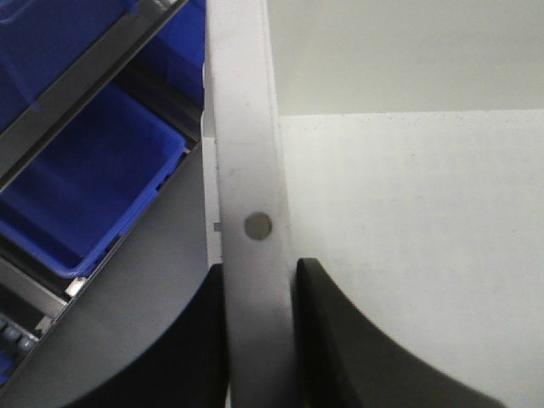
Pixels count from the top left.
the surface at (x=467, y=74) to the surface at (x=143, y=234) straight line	38 inches
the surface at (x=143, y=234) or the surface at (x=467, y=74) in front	The surface at (x=467, y=74)
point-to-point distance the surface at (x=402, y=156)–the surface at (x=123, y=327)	36 inches
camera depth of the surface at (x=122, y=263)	45 inches
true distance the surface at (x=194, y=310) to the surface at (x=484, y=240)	12 inches
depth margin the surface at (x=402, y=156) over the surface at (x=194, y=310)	10 inches
